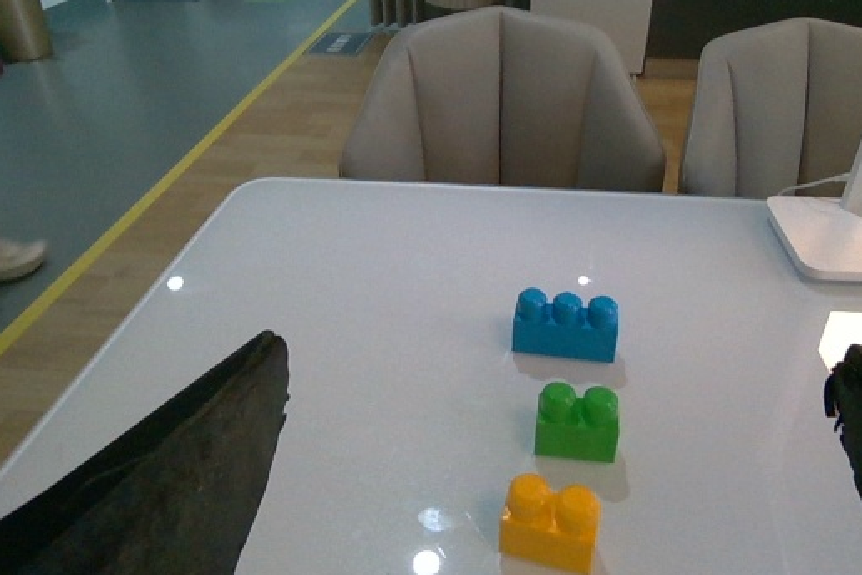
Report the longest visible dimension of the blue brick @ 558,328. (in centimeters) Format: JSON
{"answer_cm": 9.1}

